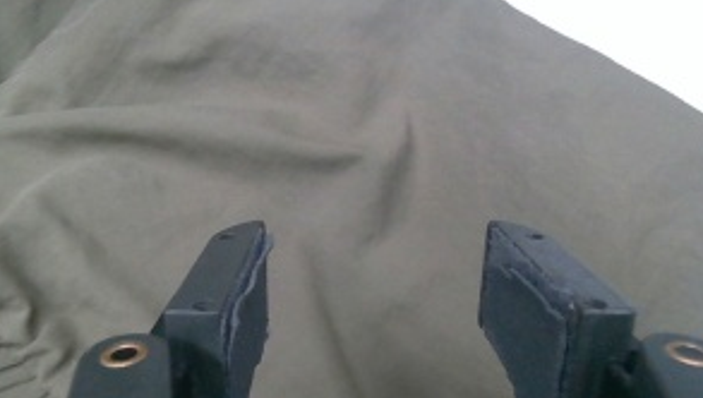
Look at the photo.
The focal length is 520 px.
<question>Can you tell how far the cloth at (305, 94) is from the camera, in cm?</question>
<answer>20.7 cm.</answer>
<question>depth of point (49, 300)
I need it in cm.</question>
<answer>17.8 cm.</answer>
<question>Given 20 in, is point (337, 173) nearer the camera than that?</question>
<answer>Yes.</answer>
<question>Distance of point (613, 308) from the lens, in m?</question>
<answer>0.068 m.</answer>
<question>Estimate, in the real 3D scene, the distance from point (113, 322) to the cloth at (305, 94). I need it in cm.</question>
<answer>11.0 cm.</answer>
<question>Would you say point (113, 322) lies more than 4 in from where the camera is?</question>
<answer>Yes.</answer>
